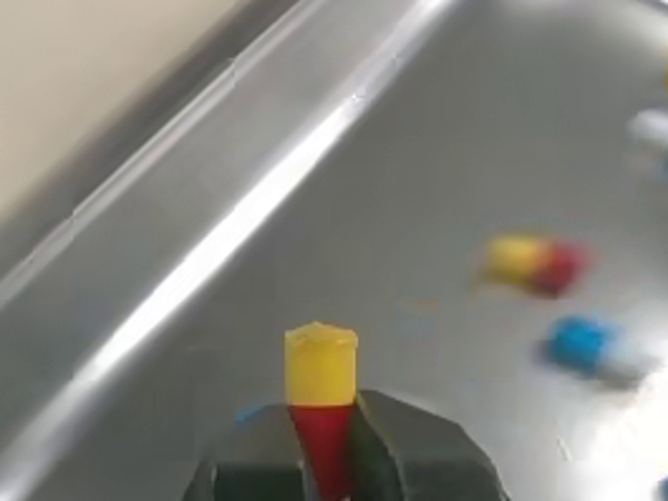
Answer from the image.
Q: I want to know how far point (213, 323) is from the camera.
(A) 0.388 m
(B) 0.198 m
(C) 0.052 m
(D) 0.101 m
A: (B)
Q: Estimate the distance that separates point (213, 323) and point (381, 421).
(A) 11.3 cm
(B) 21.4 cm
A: (A)
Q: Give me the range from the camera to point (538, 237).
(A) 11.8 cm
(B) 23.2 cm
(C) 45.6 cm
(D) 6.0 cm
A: (B)
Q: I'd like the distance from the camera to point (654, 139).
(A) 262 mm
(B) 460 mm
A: (A)
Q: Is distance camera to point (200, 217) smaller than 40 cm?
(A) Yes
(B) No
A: (A)
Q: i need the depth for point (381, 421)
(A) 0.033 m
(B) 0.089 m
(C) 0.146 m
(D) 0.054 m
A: (B)
